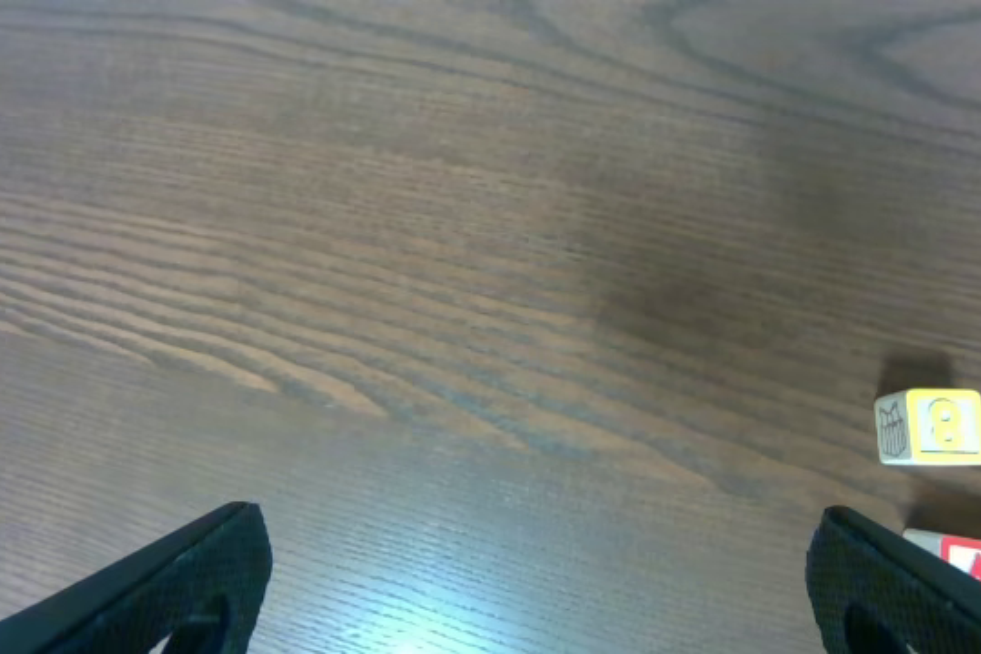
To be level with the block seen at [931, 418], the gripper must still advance 12.8 cm.
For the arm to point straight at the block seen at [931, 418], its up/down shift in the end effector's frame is 6.6 cm down.
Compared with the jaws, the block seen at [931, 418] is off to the right.
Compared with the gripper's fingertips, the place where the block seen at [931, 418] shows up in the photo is higher.
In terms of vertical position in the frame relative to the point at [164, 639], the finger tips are further up.
